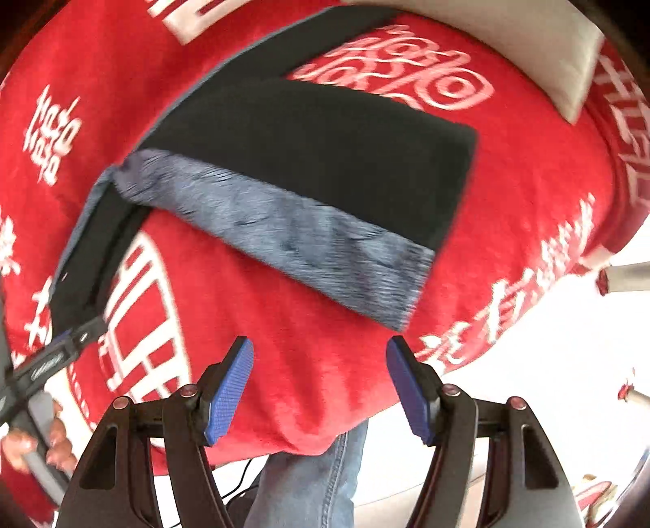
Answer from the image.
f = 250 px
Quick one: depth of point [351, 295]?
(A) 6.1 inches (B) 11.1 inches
A
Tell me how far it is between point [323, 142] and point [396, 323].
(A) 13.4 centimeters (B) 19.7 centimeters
A
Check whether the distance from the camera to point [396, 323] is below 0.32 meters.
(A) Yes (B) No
A
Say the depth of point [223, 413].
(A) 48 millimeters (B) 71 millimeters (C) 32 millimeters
B
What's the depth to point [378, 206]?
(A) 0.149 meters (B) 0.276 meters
A
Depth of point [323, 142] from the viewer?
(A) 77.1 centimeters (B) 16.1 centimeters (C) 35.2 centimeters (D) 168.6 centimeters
B
